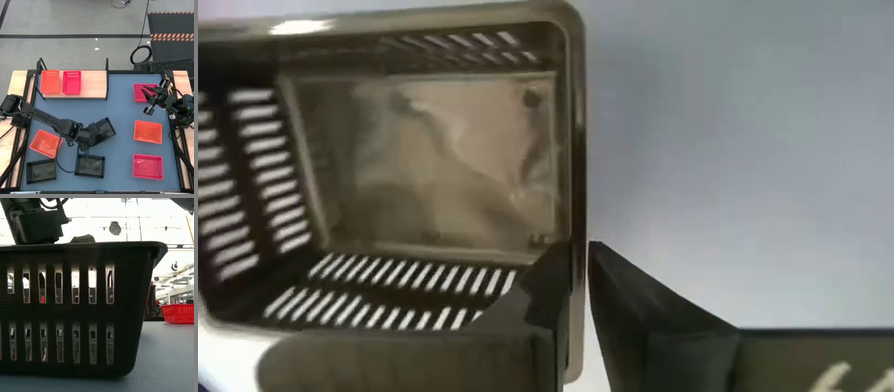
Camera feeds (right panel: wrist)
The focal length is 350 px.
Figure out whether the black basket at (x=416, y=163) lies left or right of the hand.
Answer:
Going by the photo, left.
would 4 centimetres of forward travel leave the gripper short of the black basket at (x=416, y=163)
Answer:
Yes
